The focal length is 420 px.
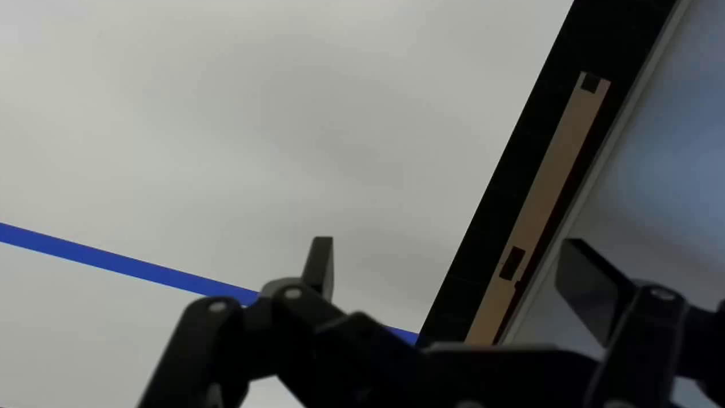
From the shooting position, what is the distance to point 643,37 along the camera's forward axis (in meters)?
1.20

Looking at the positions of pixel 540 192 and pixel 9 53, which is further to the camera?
pixel 540 192

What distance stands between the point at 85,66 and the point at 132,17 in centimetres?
7.1

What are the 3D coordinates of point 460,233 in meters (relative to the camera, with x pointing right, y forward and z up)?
(0.122, 0.519, -0.037)

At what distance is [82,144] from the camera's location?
1.490ft

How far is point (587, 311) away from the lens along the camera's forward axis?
5.43 inches

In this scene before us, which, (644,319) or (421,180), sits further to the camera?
(421,180)

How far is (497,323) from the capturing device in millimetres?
1479

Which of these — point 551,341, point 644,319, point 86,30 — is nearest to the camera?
point 644,319

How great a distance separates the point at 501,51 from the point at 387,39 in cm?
12.5

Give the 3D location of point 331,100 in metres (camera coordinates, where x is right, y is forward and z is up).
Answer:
(-0.034, 0.457, 0.112)

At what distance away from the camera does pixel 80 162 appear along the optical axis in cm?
46.0

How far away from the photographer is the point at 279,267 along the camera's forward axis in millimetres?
517

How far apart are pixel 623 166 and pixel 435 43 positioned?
3.385 ft

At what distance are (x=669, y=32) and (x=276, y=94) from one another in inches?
49.54

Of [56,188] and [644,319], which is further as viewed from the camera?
[56,188]

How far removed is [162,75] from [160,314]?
0.949 feet

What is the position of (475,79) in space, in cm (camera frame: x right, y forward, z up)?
(12.3, 46.0, 13.6)

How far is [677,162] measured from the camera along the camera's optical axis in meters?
1.06

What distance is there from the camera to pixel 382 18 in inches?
17.08

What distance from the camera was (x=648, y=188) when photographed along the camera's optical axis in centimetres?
111.9

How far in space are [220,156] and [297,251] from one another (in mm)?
143

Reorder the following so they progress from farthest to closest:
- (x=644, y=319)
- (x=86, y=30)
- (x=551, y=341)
(x=551, y=341), (x=86, y=30), (x=644, y=319)
